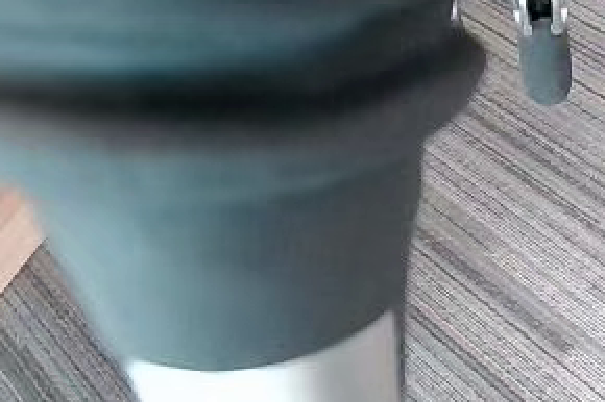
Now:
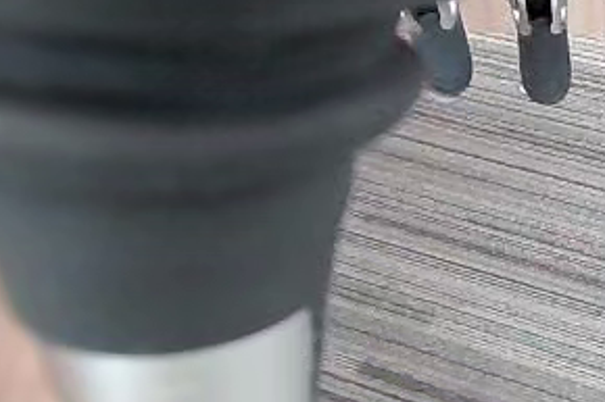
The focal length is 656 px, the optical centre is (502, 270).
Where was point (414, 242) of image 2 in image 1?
hidden
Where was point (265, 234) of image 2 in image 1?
on the gripper
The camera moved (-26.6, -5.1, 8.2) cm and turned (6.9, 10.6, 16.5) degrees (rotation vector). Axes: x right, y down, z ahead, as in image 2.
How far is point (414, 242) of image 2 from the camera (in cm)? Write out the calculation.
Match in image 1: hidden, so can't triangulate
Depth ≈ 58.9 cm
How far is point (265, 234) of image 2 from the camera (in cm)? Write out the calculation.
Match in image 1: it moves with the camera, so can't triangulate
Depth ≈ 6.0 cm
